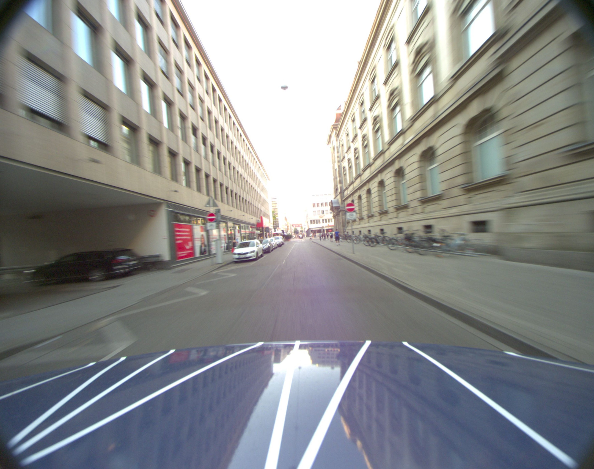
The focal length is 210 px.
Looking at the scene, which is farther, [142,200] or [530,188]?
[142,200]

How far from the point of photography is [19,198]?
867cm

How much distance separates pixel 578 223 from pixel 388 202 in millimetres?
12677

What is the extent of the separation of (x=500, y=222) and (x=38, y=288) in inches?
777

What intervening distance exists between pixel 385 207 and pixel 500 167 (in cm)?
1103

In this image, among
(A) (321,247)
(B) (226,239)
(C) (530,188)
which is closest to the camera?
(C) (530,188)

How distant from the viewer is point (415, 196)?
13.3 meters

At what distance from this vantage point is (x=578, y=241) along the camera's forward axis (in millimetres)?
4907

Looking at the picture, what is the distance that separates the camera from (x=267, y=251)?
66.3 feet

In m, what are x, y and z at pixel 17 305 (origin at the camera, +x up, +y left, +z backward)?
(-2.42, 9.89, -7.35)

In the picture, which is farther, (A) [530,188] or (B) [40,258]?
(B) [40,258]

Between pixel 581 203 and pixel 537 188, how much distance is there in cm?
127

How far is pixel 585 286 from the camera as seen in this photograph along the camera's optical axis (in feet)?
14.1

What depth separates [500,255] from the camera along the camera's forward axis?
755 cm

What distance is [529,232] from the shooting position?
235 inches

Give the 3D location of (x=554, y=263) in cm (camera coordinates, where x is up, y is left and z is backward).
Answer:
(-70, -664, -540)

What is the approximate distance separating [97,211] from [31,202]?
9.38 feet

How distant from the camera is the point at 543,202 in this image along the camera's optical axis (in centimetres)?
567

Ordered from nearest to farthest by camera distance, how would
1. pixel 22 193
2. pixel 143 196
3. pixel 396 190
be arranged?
pixel 22 193, pixel 143 196, pixel 396 190

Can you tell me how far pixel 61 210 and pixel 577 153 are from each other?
822 inches

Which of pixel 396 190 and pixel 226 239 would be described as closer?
pixel 396 190

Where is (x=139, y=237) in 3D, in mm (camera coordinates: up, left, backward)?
(-59, 9331, -12305)

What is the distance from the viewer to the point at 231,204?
964 inches
